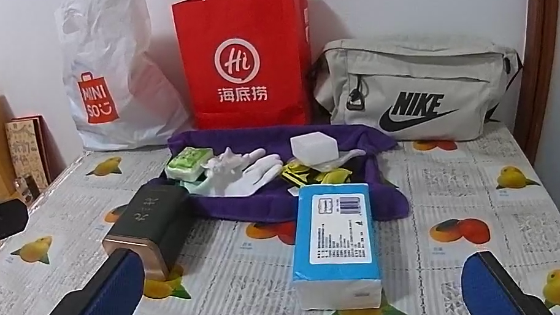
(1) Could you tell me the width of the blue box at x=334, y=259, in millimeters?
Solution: 86
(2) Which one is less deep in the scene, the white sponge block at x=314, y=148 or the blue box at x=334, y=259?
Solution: blue box
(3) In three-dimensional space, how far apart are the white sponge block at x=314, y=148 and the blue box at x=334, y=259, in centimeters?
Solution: 20.2
